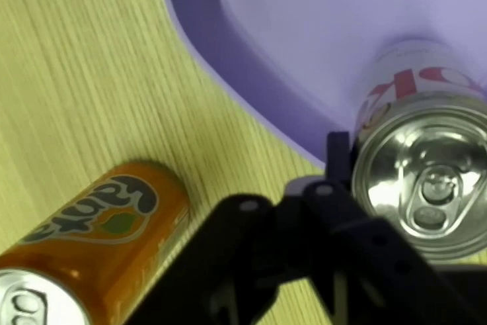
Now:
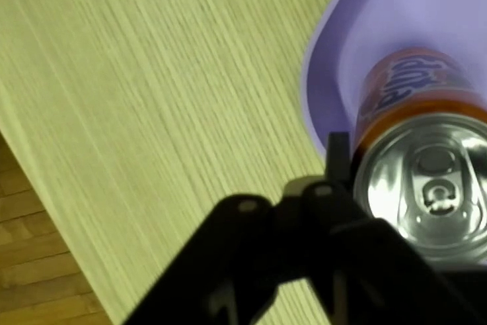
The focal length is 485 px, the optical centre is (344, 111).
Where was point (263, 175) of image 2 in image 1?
[132, 62]
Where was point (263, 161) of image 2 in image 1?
[133, 46]
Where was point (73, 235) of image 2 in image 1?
out of view
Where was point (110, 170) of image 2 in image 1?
out of view
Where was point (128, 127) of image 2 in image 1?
out of view
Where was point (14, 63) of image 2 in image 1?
out of view
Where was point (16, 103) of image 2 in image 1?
out of view
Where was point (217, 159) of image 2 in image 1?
[83, 39]
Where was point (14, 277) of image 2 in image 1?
out of view
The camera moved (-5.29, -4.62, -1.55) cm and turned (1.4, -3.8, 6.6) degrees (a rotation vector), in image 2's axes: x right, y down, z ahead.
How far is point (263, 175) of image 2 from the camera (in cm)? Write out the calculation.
Match in image 1: (132, 62)
Lens distortion: small
Without the rotation = (132, 62) rotated by (-1.4, 3.8, -6.6) degrees = (166, 97)
Parallax in x = 166 - 263 = -97 px
Pixels from centre = 166 - 344 = -178 px
Depth = (focal length * move right - pixels from centre * move ahead) / parallax = (485 * (-5.29) - (-178) * (-1.55)) / (-97) = (-2565.65 - 275.9) / (-97) = -2841.55 / (-97) = 29.3 cm
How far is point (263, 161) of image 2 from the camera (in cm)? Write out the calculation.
Match in image 1: (133, 46)
Lens distortion: small
Without the rotation = (133, 46) rotated by (-1.4, 3.8, -6.6) degrees = (165, 82)
Parallax in x = 165 - 263 = -98 px
Pixels from centre = 165 - 344 = -179 px
Depth = (focal length * move right - pixels from centre * move ahead) / parallax = (485 * (-5.29) - (-179) * (-1.55)) / (-98) = (-2565.65 - 277.45) / (-98) = -2843.1 / (-98) = 29.0 cm
